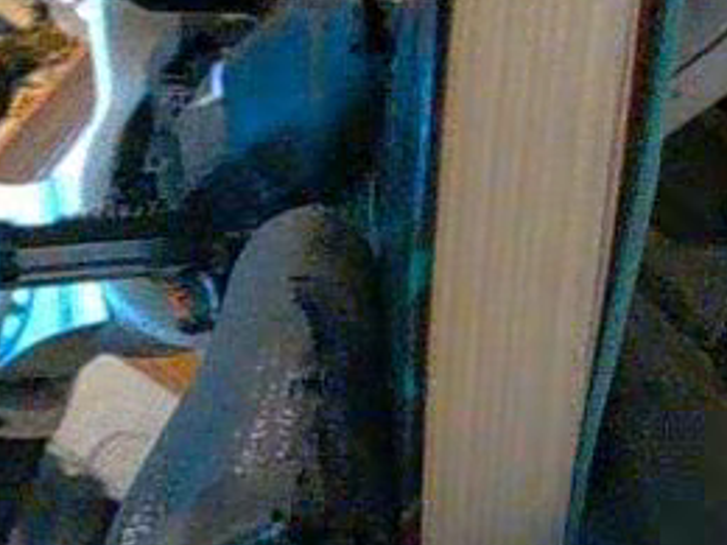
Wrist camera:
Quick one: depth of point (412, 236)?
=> Approx. 6.4 cm.
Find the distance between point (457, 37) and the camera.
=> Approx. 6.0 cm.
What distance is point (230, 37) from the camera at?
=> Approx. 22.8 cm.
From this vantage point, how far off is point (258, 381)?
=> Approx. 6.8 cm.
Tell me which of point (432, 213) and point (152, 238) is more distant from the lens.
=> Point (152, 238).
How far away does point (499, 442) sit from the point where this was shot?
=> Approx. 6.4 cm.
